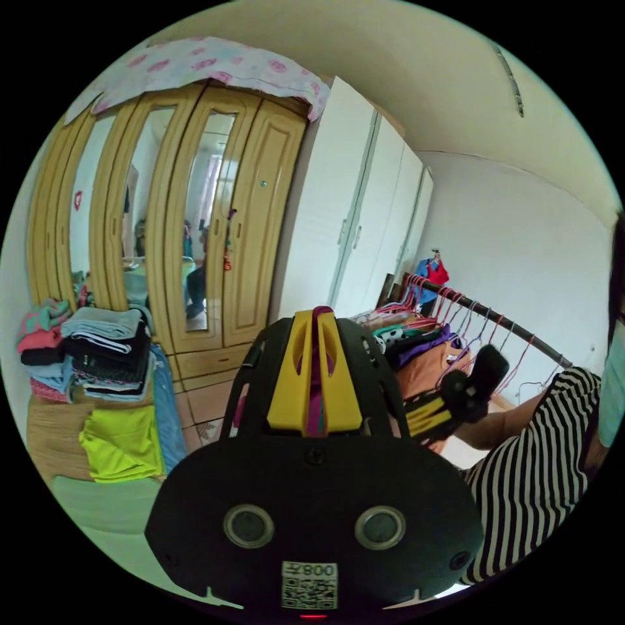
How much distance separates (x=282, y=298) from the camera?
133.6cm

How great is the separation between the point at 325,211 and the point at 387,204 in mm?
825

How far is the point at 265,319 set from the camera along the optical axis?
1454mm

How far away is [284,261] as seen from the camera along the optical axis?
124.3 cm

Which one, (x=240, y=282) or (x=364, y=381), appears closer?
(x=364, y=381)

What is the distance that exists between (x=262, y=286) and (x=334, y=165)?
41.90 inches

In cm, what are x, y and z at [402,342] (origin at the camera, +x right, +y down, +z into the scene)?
(27.3, 8.1, 54.2)

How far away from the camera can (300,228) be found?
1.166 m

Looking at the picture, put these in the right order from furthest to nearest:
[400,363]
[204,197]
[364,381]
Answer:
[204,197] > [400,363] > [364,381]

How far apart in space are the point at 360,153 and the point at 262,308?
152.9 centimetres

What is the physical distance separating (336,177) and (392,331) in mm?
1226

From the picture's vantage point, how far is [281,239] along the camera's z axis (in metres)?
1.224

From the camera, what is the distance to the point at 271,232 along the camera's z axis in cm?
114.4

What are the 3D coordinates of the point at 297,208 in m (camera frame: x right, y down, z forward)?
(-0.123, -0.713, 1.087)

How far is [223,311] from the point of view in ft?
3.841

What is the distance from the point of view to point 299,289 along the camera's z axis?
1.398m

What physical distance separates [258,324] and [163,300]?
2.406 feet

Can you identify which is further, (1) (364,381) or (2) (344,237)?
(2) (344,237)

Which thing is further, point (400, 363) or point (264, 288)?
point (264, 288)

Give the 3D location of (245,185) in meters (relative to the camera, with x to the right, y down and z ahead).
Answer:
(-0.430, -0.795, 0.899)

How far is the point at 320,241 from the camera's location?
131.5cm

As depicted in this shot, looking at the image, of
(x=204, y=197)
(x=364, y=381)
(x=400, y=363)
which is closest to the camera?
(x=364, y=381)

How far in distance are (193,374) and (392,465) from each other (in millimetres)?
1575
